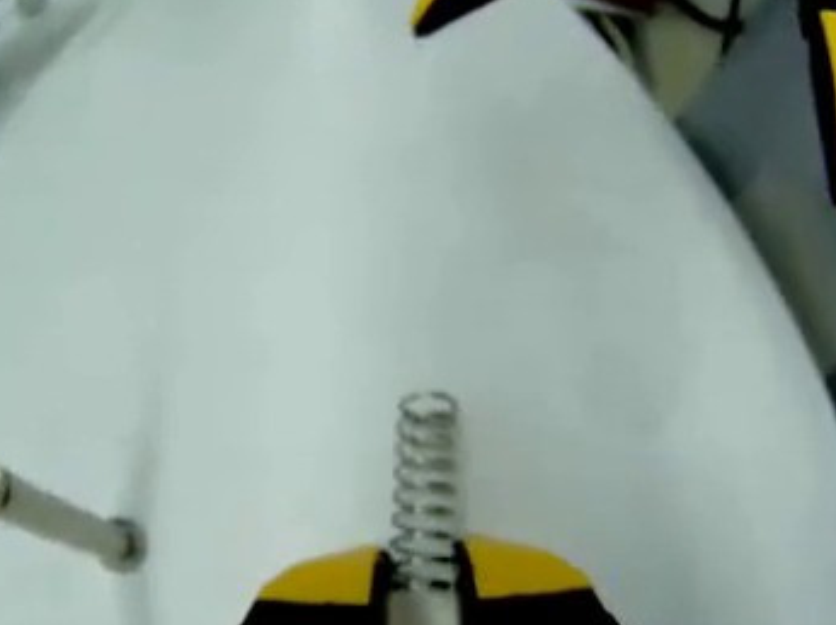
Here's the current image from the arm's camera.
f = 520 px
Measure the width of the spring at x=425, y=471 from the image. Approx. 1.8 cm
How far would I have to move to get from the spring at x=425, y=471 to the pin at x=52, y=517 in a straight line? Approx. 9.5 cm
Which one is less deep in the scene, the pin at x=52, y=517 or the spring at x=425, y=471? The pin
